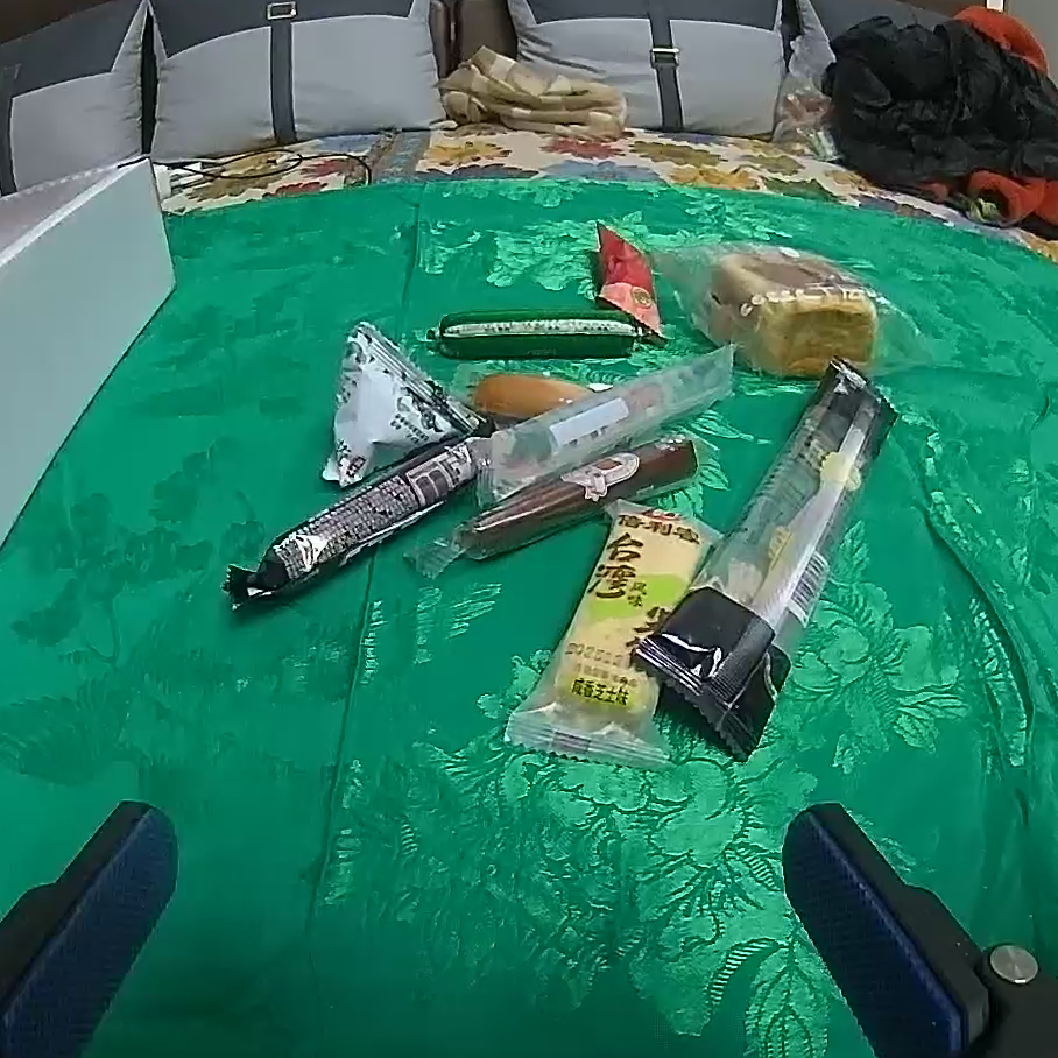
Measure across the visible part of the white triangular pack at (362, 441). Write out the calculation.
Physical size ~ 5.8 cm
Endpoints: (327, 483), (424, 372)
Size in the image = sqrt((424 - 327)**2 + (483 - 372)**2) = 147 px
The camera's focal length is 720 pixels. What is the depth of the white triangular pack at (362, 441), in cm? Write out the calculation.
Depth = focal length * physical size / size in the image = 720 * 5.8 / 147 = 28.4 cm
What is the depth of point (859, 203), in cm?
85.0
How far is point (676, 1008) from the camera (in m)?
0.15
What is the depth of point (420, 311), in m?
0.39
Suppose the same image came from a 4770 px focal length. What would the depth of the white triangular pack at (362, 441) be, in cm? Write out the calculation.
Depth = focal length * physical size / size in the image = 4770 * 5.8 / 147 = 188.2 cm
